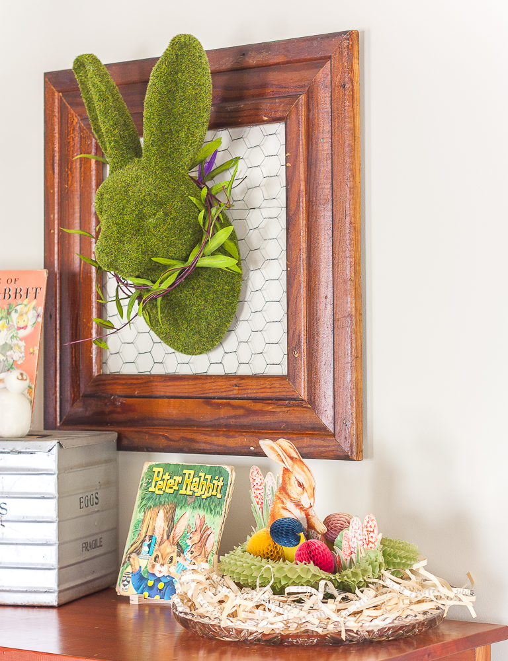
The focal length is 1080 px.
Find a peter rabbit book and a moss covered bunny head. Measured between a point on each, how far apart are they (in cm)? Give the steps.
Peter rabbit book: at (173, 525), depth ~ 136.8 cm
Moss covered bunny head: at (161, 193), depth ~ 135.0 cm
Offset in the image plane ~ 42.0 cm
Depth offset = 136.8 - 135.0 = 1.8 cm
Straight-line distance = sqrt(offset in the image plane**2 + depth offset**2) = sqrt(42.0**2 + 1.8**2) = 42.0 cm
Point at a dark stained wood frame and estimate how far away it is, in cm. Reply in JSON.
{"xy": [312, 265], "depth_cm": 138.0}
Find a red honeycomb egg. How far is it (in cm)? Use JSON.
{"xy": [315, 555], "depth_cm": 118.8}
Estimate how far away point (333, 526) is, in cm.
125.0
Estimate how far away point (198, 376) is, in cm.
144.2
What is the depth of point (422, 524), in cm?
132.9
